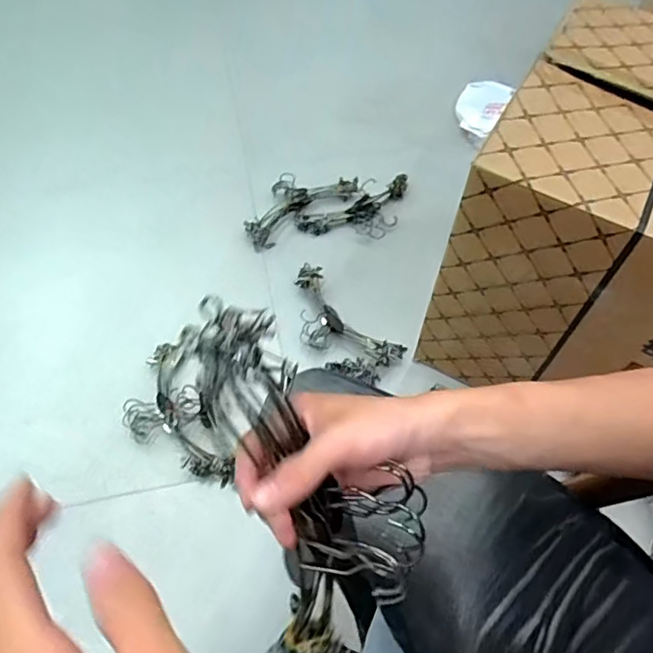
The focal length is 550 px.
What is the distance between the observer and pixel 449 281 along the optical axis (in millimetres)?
899

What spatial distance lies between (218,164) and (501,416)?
114.8cm

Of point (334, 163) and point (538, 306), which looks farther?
point (334, 163)

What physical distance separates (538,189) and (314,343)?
552mm

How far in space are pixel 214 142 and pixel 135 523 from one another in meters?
0.892

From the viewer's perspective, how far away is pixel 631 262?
0.694 meters

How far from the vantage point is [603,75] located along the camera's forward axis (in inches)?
31.52

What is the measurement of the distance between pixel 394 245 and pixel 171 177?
22.04 inches

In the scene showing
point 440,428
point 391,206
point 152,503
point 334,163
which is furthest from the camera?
point 334,163

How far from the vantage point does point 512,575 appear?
42.6cm

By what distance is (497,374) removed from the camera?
1.003 m

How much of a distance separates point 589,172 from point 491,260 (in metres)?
0.173

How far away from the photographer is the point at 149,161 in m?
1.444

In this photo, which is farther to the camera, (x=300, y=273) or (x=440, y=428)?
(x=300, y=273)

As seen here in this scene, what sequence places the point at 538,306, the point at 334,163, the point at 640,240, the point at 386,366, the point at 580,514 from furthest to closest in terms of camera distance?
the point at 334,163
the point at 386,366
the point at 538,306
the point at 640,240
the point at 580,514

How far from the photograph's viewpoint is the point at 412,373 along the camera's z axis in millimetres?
1104

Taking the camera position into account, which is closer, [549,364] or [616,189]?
[616,189]

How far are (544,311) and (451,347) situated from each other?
22.4 centimetres

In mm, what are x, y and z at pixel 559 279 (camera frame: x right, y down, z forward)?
(329, -66, 775)

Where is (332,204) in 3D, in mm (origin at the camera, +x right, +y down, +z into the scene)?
(15, -284, 1306)

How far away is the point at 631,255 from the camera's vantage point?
0.685 meters

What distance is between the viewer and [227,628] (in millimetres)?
896

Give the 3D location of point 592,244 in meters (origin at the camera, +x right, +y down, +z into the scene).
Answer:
(0.342, -0.105, 0.703)
